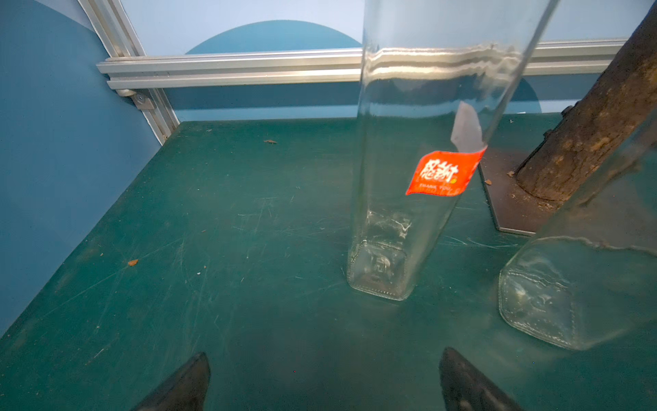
Input: What left/right and up/down correction puts the tree trunk dead ahead of the jaws, in inches?
Output: 8.6 right and 1.4 up
Input: What's the approach-axis offset to the tree trunk from the fingertips, in inches? Digits only.
Output: 6.3
